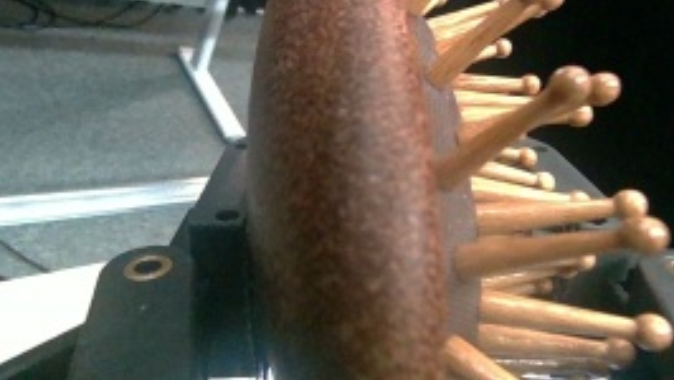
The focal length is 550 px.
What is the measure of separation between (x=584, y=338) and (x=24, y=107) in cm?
161.8

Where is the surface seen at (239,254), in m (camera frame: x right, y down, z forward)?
(-0.015, 0.010, 0.083)

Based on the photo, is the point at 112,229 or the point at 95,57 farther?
the point at 95,57

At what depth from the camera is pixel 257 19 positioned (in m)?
2.315

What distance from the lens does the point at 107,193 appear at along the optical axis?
1.321m

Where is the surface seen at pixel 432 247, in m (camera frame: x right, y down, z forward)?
(0.010, 0.006, 0.061)

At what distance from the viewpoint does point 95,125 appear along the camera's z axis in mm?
1475

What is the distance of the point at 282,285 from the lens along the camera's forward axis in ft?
0.214

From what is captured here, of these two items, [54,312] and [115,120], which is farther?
[115,120]

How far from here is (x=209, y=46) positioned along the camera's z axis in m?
1.741

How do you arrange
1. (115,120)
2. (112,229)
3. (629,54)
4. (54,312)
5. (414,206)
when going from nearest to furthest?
(414,206) < (54,312) < (629,54) < (112,229) < (115,120)

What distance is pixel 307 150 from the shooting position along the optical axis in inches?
2.51

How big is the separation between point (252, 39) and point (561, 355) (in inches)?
87.70

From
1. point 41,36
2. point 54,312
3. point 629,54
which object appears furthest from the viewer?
point 41,36

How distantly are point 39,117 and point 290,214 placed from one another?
156.9 centimetres

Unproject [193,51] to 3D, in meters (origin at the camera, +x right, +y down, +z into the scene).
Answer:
(-0.495, -0.479, 1.876)

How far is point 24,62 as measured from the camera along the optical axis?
1548 millimetres

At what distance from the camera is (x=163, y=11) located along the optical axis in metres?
2.068

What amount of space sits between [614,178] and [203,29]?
124.4 cm

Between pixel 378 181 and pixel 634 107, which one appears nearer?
pixel 378 181

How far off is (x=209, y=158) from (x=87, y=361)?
153.5 cm

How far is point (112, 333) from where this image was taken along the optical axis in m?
0.064

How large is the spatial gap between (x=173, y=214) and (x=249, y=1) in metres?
1.243
